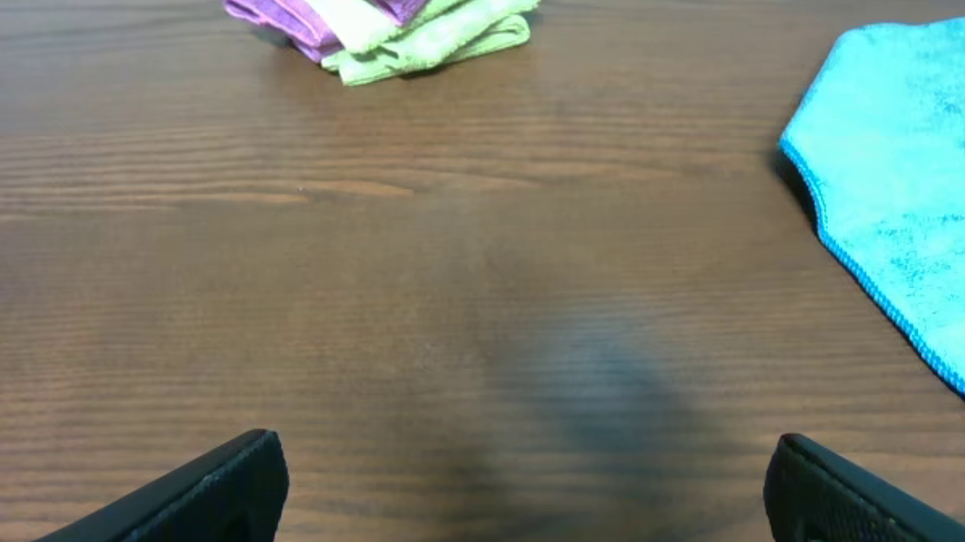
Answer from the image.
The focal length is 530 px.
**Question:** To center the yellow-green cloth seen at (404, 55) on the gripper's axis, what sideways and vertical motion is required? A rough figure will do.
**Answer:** You'd go 82mm to the left and 47mm up.

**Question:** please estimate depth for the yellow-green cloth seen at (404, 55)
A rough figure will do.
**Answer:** Close to 371mm.

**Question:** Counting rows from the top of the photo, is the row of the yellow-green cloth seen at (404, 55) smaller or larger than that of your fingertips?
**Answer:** The row number is smaller for the yellow-green cloth seen at (404, 55).

